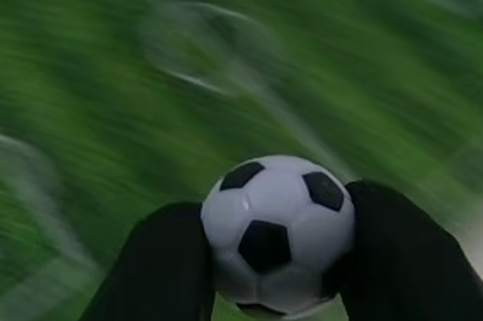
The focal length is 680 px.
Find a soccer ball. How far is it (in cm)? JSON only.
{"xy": [276, 236], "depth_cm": 8.6}
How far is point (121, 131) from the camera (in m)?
0.20
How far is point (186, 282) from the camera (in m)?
0.07
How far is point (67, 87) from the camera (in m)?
0.21
